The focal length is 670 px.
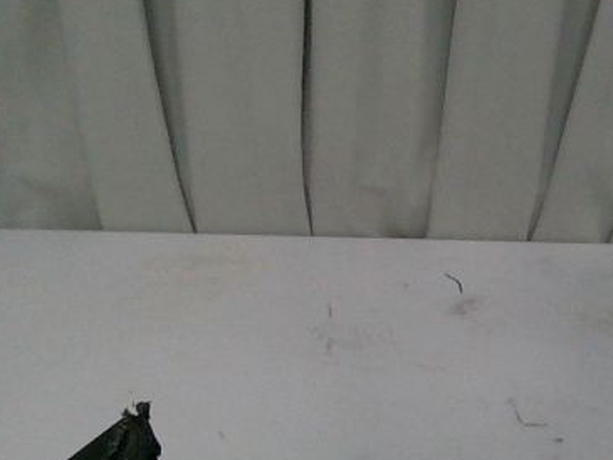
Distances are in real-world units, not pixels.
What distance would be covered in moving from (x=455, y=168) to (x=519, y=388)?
235 millimetres

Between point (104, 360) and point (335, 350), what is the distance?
181 millimetres

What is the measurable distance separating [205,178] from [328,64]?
172 millimetres

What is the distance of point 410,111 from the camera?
0.618 metres

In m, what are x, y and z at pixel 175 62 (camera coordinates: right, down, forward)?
(-0.115, -0.148, 0.619)

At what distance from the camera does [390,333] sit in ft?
1.819

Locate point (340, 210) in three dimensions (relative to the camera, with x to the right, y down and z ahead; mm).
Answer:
(35, -19, 692)

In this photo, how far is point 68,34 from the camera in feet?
1.959

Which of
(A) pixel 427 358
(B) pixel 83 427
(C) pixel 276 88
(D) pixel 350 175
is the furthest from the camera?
(D) pixel 350 175

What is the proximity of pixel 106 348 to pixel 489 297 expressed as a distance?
1.093 ft

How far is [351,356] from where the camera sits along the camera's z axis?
528 millimetres

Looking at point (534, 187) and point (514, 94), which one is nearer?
point (514, 94)

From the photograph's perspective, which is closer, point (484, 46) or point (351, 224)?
point (484, 46)

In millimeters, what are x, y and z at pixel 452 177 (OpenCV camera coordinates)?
(142, -51, 646)

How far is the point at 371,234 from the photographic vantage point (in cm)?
70.5

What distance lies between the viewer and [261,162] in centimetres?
66.2

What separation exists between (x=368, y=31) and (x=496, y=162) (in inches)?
6.80

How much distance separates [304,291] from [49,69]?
1.014 ft

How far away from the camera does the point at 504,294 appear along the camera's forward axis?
604 mm

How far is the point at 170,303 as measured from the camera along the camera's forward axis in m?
0.604

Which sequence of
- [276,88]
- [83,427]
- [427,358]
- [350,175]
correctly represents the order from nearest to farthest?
1. [83,427]
2. [427,358]
3. [276,88]
4. [350,175]

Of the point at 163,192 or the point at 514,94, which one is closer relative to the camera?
the point at 514,94

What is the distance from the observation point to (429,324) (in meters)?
0.563
